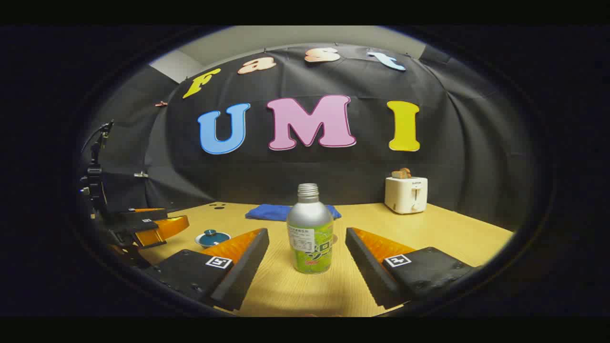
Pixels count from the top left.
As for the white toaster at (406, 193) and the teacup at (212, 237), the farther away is the white toaster.
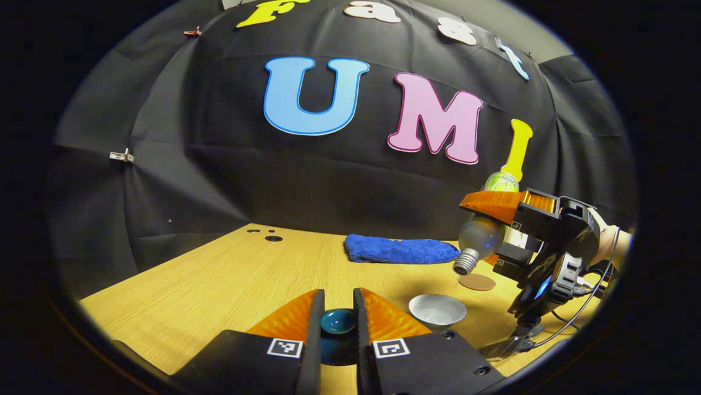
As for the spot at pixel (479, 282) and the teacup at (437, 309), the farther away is the spot at pixel (479, 282).
